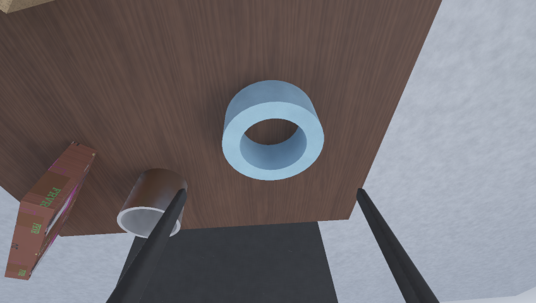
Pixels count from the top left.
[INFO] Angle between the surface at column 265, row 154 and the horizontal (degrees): 90 deg
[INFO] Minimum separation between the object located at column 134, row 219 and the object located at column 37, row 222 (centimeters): 5.7 cm
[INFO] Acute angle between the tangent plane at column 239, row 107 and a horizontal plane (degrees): 90 deg
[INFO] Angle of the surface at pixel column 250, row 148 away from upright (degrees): 0 deg
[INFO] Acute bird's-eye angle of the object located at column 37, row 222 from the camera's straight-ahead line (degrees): 43 deg
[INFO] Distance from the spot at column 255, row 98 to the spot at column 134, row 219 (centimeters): 25.1 cm
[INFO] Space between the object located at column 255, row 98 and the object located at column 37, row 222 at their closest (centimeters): 17.5 cm
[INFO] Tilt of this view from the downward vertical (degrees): 42 deg
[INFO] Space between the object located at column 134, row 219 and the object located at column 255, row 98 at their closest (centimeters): 10.3 cm
